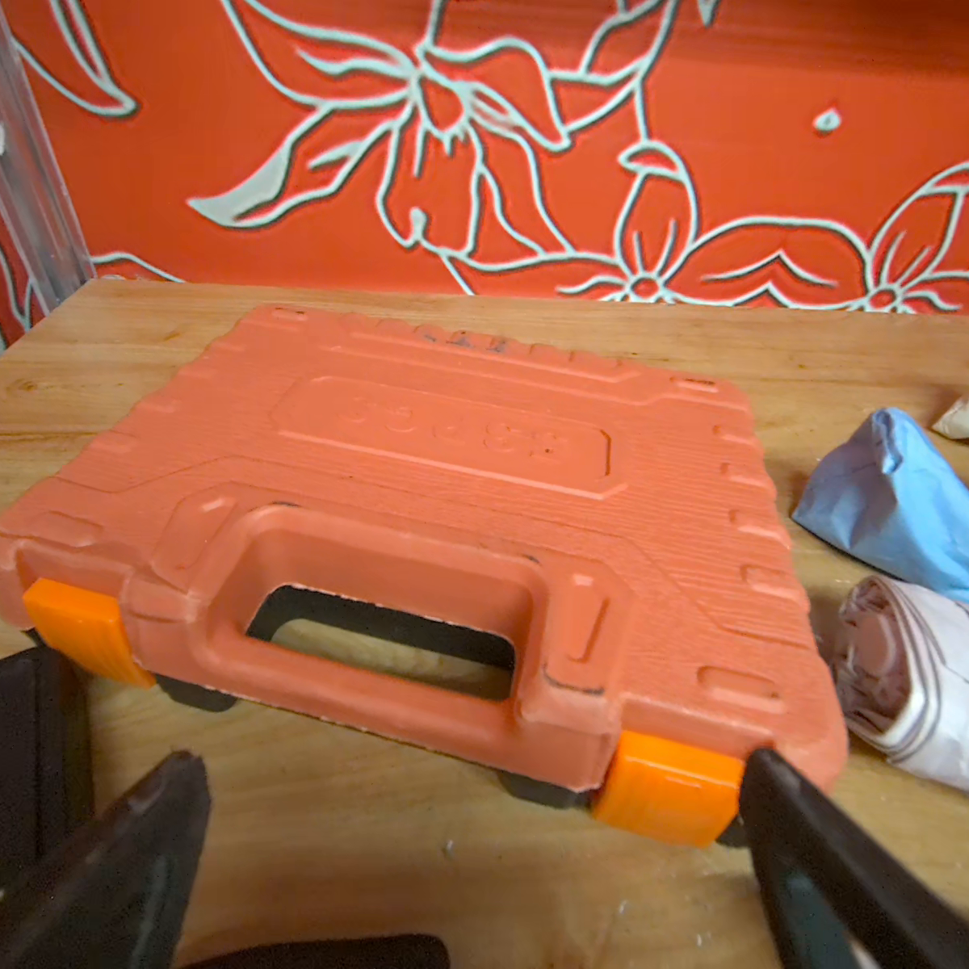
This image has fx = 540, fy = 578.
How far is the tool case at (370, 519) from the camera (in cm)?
18.6
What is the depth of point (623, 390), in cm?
25.4
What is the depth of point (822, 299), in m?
0.511
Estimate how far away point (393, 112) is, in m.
0.412
